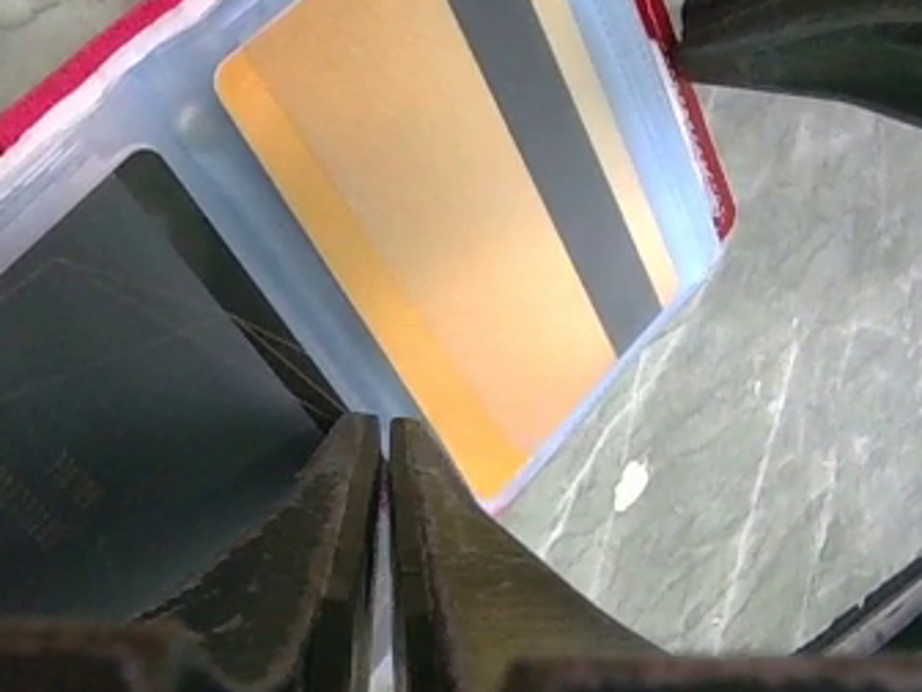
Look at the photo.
[request] In the image, which direction should the thin pale credit card at [423, 111] be nudged to increase its distance from the dark credit card at [116, 413], right or left?
[reply] Right.
[request] To move the dark credit card at [116, 413] to the centre of the picture, should it be slid left or right?
[reply] Right.
